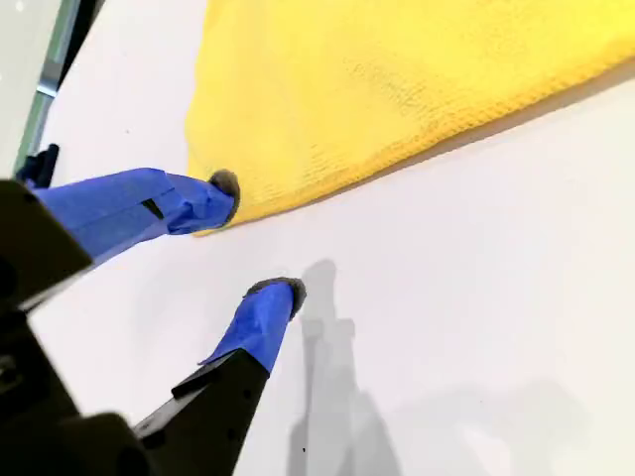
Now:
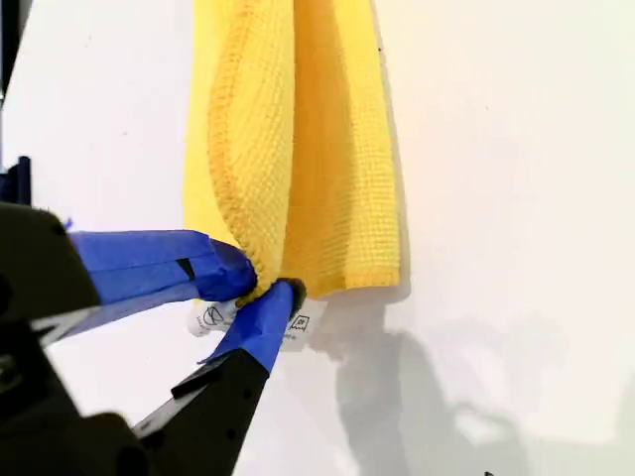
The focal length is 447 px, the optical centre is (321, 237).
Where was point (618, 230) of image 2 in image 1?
[378, 242]
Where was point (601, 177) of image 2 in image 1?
[376, 206]
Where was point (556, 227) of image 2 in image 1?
[347, 239]
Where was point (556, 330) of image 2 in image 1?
[334, 314]
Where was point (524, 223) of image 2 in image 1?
[331, 235]
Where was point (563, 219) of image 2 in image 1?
[351, 234]
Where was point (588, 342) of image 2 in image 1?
[350, 323]
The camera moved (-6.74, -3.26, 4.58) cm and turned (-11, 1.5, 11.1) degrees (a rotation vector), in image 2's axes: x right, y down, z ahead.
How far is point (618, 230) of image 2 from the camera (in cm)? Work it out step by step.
In image 1: (378, 242)
Lens distortion: small
Without the rotation = (378, 242) rotated by (11, -1.5, -11.1) degrees = (359, 146)
Parallax in x = 359 - 618 = -259 px
Pixels from centre = 359 - 321 = 38 px
Depth = (focal length · move right - pixels from centre · move ahead) / parallax = (447 · (-6.74) - 38 · 4.58) / (-259) = (-3012.78 - 174.04) / (-259) = -3186.82 / (-259) = 12.3 cm
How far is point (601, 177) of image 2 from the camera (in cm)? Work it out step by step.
In image 1: (376, 206)
Lens distortion: small
Without the rotation = (376, 206) rotated by (11, -1.5, -11.1) degrees = (350, 109)
Parallax in x = 350 - 601 = -251 px
Pixels from centre = 350 - 321 = 29 px
Depth = (focal length · move right - pixels from centre · move ahead) / parallax = (447 · (-6.74) - 29 · 4.58) / (-251) = (-3012.78 - 132.82) / (-251) = -3145.6 / (-251) = 12.5 cm
